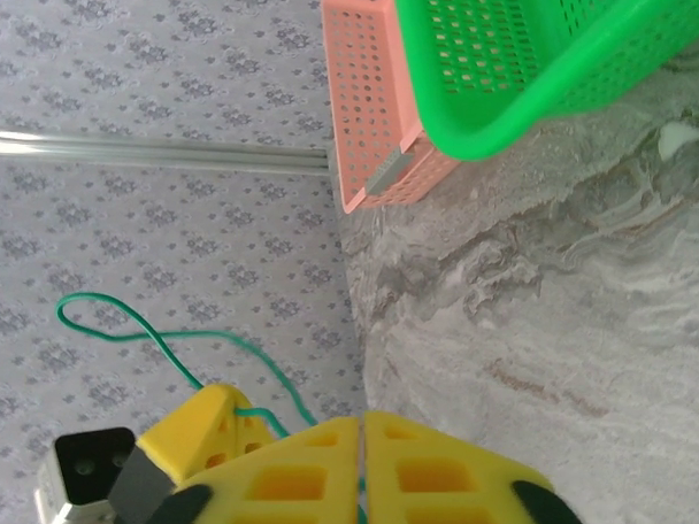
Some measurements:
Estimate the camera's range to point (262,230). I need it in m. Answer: 0.806 meters
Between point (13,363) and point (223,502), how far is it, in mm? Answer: 710 millimeters
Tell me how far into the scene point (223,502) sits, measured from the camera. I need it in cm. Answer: 6.0 centimeters
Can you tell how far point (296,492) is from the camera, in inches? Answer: 2.9 inches
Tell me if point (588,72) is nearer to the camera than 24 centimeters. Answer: Yes
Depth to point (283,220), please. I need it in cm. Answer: 82.8 centimeters
